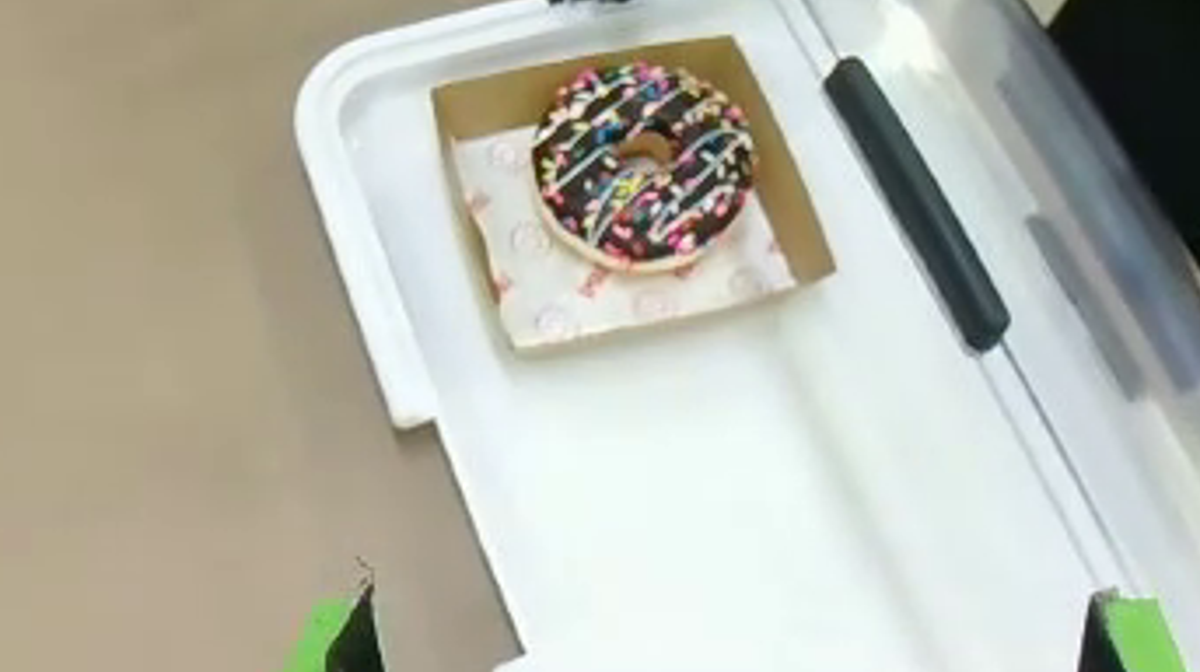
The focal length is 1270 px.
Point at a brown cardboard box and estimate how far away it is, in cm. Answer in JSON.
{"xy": [488, 106], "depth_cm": 54.1}
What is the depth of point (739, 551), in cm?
48.4
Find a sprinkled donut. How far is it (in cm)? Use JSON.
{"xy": [645, 159], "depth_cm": 53.8}
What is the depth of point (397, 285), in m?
0.49
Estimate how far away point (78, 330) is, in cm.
48.4
